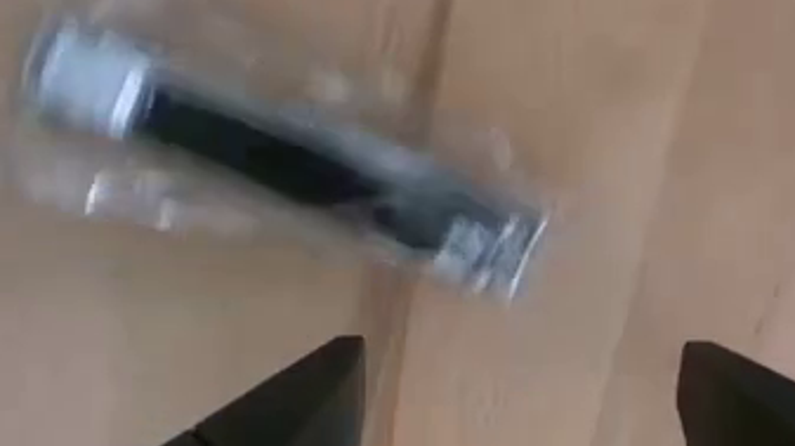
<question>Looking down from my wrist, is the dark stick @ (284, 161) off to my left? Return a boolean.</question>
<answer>True</answer>
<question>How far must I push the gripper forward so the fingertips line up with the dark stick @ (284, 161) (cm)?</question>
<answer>1.2 centimetres.</answer>
